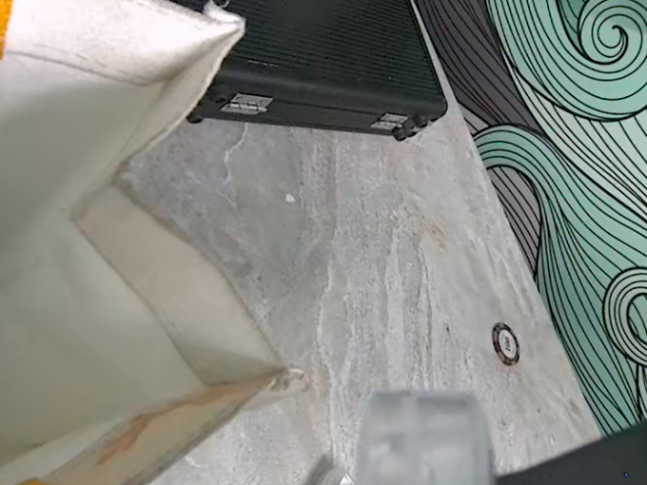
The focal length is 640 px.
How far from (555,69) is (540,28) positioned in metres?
0.05

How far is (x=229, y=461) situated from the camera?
1.380 ft

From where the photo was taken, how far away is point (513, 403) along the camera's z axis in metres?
0.62

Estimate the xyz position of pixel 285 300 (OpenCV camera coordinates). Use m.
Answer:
(-0.024, 0.037, 0.486)

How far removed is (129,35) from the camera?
0.20m

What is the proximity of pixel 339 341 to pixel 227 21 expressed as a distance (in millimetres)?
332

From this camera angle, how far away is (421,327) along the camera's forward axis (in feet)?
1.87

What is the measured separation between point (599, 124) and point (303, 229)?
0.40 m

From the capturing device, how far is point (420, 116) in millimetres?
595

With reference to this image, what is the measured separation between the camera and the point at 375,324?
1.755 feet

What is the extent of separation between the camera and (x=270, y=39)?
479mm

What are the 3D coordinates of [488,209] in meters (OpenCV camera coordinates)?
(0.188, -0.035, 0.706)

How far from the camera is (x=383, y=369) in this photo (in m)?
0.53

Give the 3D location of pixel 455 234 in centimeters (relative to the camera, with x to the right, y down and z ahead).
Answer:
(13.7, -0.9, 64.9)

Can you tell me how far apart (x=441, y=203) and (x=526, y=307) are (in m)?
0.15

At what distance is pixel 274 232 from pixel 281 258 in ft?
0.06

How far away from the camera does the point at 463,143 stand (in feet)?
2.36
